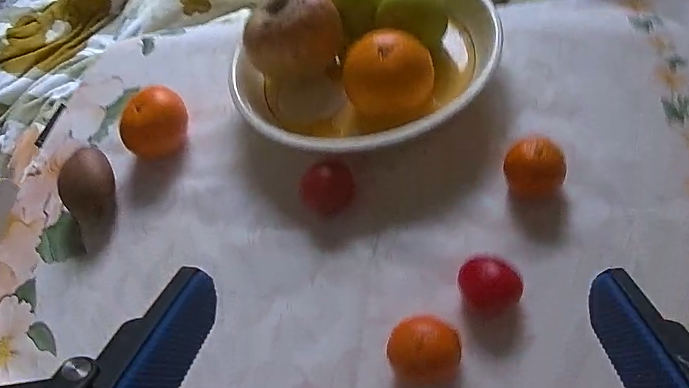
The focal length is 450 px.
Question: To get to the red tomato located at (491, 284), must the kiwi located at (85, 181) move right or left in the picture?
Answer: right

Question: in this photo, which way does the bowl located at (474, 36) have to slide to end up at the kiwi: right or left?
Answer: left

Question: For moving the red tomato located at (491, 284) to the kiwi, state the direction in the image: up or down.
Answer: up

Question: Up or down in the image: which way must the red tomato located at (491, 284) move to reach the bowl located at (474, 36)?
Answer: up

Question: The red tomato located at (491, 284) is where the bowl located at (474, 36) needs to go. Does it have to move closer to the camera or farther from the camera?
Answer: closer

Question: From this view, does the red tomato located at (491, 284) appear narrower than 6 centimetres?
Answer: yep

